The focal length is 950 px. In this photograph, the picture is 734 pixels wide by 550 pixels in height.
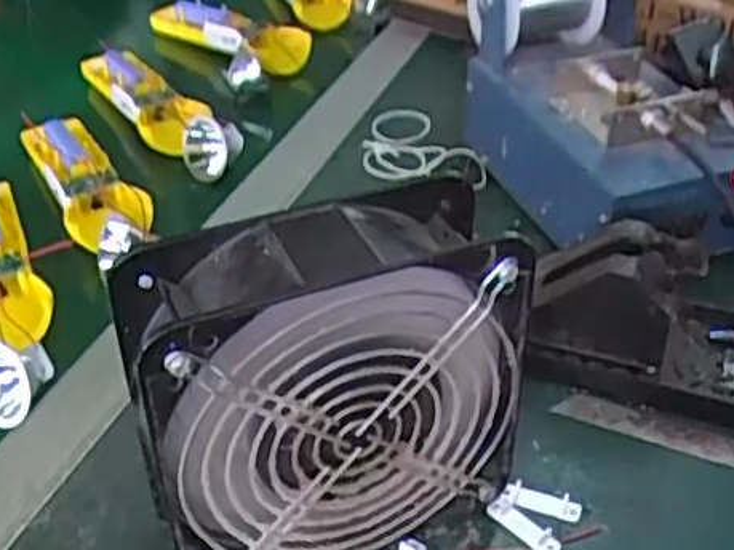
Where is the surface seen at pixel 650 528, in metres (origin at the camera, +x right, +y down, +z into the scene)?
(0.126, 0.113, 0.421)

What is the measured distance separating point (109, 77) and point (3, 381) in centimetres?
34.3

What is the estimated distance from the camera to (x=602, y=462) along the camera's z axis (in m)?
0.451

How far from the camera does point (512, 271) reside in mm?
344

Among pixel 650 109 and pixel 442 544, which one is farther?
pixel 650 109

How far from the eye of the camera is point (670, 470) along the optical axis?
0.451 meters

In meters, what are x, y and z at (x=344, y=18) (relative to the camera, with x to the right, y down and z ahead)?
(-0.021, -0.242, 0.892)

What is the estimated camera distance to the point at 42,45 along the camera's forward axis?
106.4 centimetres

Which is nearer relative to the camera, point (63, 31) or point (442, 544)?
point (442, 544)

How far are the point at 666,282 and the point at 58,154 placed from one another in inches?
15.89

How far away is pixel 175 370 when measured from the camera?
1.002 feet

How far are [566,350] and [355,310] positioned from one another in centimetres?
20.1

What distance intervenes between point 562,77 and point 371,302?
32.8 centimetres

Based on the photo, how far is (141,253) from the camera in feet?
1.105

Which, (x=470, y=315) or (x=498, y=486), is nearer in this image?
(x=470, y=315)

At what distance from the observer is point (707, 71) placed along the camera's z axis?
1.930ft

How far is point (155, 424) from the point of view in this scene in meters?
0.319

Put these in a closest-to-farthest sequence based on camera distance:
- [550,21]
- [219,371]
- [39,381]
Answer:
[219,371] → [39,381] → [550,21]

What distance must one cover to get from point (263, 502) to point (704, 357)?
0.264 metres

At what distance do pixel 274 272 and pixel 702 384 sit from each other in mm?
263

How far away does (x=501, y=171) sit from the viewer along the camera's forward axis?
0.624 m

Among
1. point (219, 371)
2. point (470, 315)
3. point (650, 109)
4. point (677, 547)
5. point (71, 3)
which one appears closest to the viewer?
point (219, 371)

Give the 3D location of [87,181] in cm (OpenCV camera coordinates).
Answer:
(-18.2, -6.1, 61.7)
